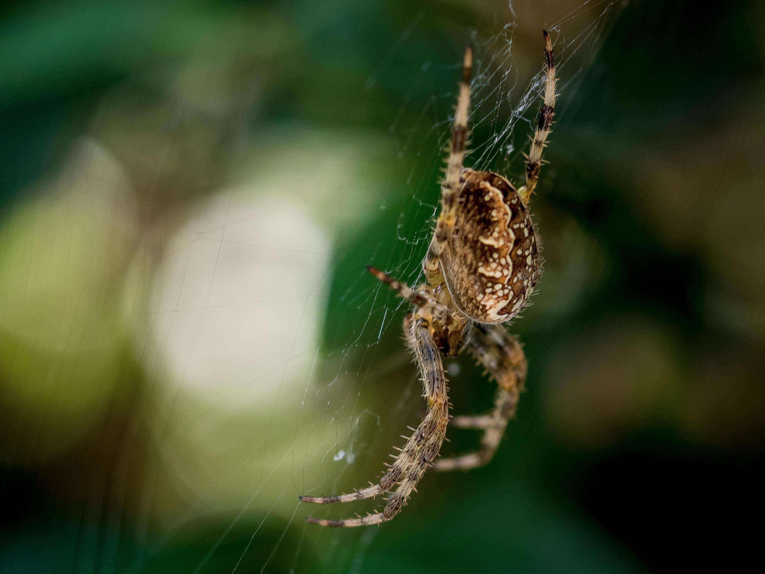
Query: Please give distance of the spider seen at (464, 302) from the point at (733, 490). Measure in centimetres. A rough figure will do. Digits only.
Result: 3
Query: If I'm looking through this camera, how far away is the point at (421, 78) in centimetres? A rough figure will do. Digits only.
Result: 4
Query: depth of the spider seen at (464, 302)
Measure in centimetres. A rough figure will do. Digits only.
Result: 3
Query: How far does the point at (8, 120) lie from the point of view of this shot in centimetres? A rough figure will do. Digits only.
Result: 4
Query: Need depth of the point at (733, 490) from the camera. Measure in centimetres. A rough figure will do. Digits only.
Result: 4
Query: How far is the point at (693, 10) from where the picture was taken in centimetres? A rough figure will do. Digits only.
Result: 4
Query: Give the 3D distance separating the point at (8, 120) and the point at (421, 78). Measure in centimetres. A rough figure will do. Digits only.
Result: 3
